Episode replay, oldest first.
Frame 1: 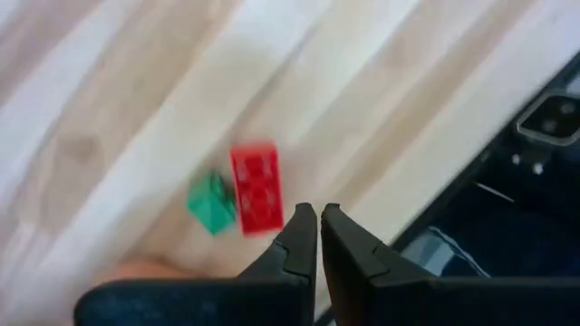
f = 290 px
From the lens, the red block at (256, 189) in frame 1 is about 20.3 cm away.
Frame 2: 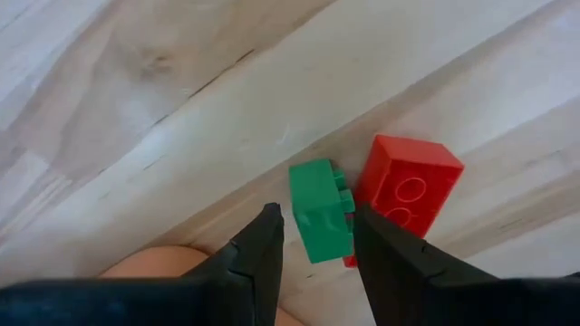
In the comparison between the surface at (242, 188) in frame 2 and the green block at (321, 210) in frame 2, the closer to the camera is the green block at (321, 210) in frame 2.
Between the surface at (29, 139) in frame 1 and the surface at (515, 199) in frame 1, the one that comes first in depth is the surface at (29, 139) in frame 1.
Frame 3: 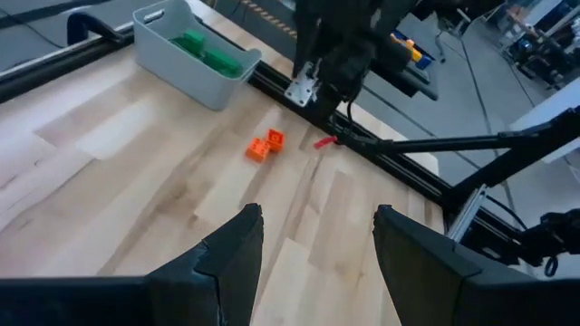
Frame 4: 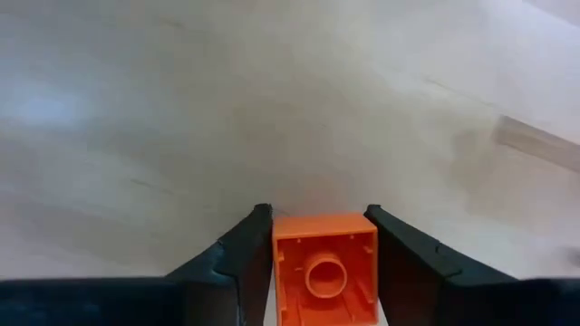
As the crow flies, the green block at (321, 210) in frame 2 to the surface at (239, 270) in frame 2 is 5.4 cm.
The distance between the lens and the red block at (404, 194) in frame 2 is 12.2 cm.
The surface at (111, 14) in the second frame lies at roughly 9.8 cm from the camera.
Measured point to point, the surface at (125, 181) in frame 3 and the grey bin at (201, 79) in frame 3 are 20.4 cm apart.
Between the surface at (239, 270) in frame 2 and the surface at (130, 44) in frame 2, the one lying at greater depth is the surface at (130, 44) in frame 2.
